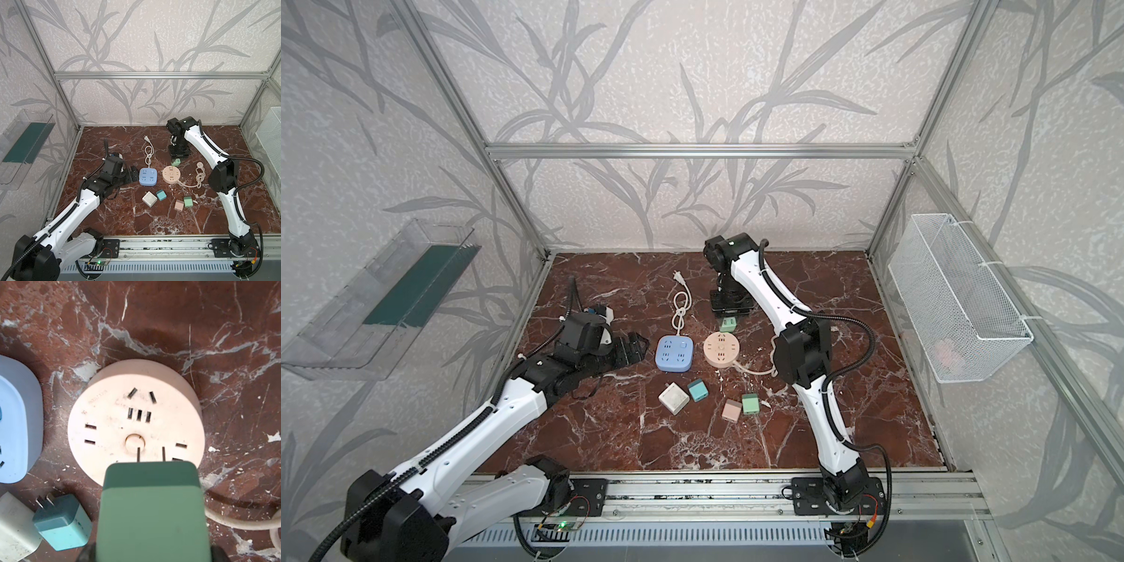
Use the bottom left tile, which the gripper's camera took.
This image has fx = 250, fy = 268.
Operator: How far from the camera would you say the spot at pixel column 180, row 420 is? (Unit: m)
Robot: 0.170 m.
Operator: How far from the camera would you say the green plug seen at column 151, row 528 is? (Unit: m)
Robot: 0.091 m.
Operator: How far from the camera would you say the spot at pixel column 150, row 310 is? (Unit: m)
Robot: 0.166 m.
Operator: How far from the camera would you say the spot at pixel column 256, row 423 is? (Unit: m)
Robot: 0.195 m.
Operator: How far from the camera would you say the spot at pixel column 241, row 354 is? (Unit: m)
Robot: 0.172 m.
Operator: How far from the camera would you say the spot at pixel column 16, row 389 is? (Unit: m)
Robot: 0.175 m.
